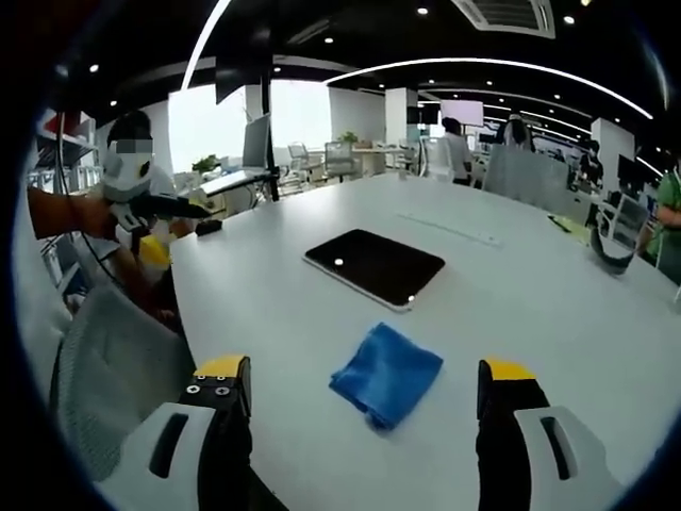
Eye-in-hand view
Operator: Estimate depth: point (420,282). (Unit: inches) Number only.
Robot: 13.5
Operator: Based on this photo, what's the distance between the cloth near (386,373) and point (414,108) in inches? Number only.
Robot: 179.5
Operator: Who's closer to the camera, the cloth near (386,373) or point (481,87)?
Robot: cloth near (386,373)
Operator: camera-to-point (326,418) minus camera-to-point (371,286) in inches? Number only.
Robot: -6.5
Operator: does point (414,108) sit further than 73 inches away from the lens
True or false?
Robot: True.
